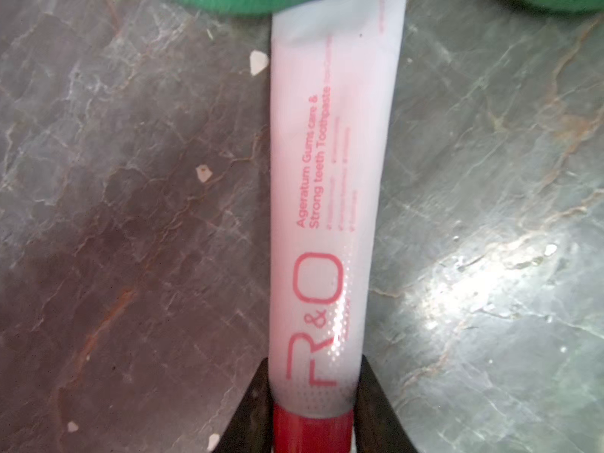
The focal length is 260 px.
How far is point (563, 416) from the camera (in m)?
0.093
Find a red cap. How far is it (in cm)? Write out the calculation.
Position in the image: (304, 435)
Edge pixels: (273, 428), (352, 428)
Size in pixels = 352 - 273 = 79 px
Real size: about 2.4 cm
Depth = focal length * real size / size in pixels = 260 * 2.4 / 79 = 7.9 cm
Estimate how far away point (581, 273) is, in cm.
9.0
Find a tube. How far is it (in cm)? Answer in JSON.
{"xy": [336, 40], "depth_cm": 8.7}
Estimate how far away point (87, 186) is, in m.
0.121
